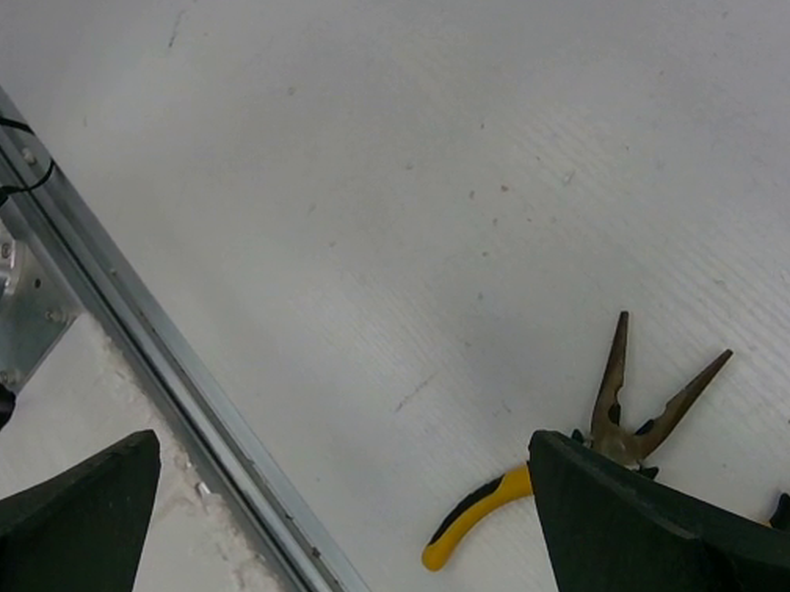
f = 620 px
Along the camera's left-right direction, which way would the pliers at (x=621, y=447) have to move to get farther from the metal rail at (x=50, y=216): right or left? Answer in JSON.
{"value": "right"}

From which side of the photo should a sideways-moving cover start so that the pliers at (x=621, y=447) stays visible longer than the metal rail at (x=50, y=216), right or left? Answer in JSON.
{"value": "left"}

